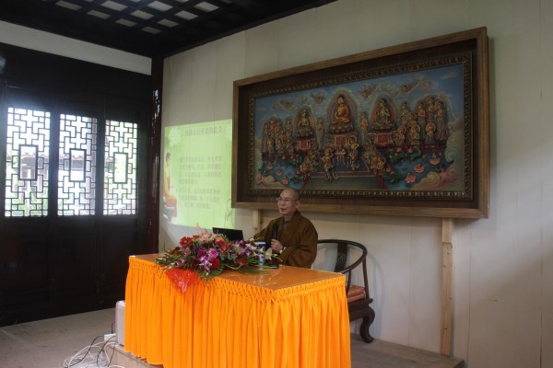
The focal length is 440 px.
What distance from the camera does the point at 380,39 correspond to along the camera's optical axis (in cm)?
375

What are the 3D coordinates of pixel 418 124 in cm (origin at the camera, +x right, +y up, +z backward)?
(109, 46, -340)

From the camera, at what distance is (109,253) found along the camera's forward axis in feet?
17.8

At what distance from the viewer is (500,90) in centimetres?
309

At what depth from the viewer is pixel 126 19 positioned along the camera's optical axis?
5.04 metres

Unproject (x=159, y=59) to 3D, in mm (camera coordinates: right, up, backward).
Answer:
(-1567, 1679, -5941)

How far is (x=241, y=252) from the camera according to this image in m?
2.81

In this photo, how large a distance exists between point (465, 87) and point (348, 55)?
1.06 meters

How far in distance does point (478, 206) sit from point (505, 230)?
0.24m

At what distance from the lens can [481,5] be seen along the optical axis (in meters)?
3.21

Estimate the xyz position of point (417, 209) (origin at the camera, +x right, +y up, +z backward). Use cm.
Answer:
(107, -19, -336)

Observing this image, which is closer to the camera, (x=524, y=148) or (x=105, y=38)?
(x=524, y=148)

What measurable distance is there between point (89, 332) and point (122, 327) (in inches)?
43.0

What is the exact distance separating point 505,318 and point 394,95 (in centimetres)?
183

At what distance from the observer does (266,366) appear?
220 cm

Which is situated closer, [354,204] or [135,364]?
[135,364]

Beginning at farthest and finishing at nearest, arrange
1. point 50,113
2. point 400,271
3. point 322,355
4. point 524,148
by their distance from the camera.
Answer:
point 50,113
point 400,271
point 524,148
point 322,355

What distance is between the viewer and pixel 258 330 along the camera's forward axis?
7.41 ft

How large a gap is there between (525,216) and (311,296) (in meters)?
1.63

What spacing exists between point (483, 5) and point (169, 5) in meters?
3.02

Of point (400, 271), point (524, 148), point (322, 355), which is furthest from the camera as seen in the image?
point (400, 271)

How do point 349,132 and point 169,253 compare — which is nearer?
point 169,253

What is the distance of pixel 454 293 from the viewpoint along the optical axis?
3273 mm
